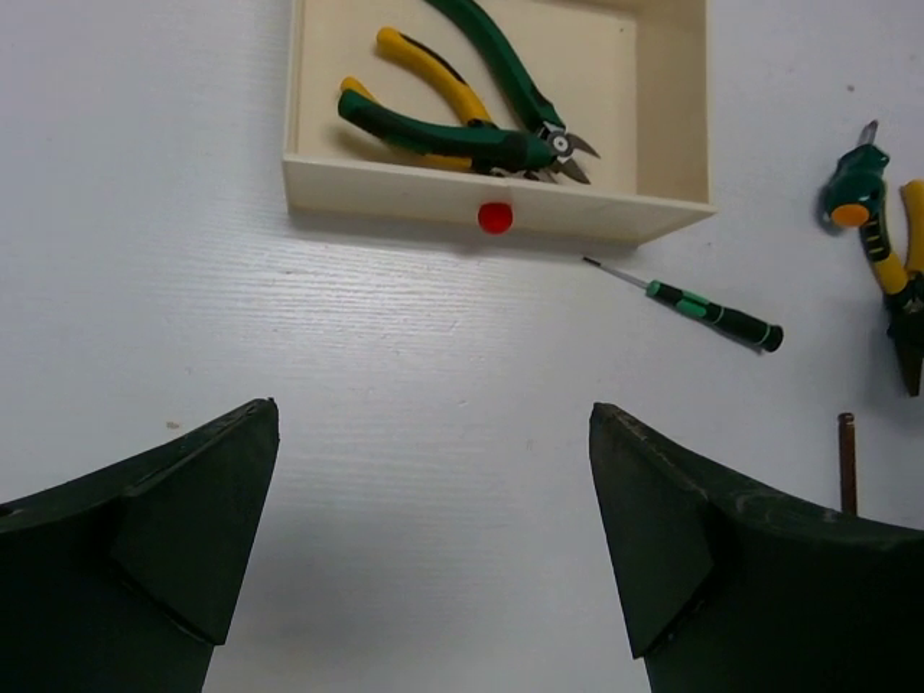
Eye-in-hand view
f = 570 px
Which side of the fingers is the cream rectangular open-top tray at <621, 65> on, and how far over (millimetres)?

Right 117 mm.

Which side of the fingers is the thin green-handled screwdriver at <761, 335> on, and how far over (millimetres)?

Right 209 mm.

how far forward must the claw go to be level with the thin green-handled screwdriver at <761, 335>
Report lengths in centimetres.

Roughly 16.4 cm.

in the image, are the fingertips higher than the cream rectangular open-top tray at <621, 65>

No.

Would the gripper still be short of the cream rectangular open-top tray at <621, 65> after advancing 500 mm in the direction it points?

No.

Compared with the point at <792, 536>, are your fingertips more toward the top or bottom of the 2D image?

Top.

